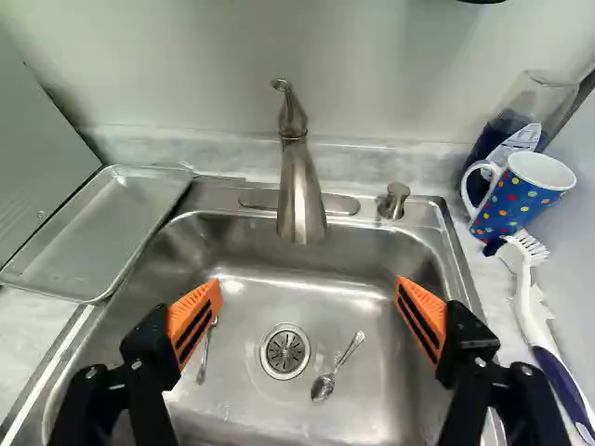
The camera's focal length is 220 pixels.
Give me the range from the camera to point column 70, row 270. 38.4 cm
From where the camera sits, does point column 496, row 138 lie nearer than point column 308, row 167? no
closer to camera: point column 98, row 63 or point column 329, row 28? point column 329, row 28
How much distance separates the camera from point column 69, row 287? 36.4 cm
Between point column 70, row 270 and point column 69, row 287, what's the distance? 3.8 cm
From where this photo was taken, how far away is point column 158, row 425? 8.1 cm
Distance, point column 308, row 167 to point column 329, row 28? 26.6 cm
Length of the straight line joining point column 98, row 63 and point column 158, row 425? 61.2 cm
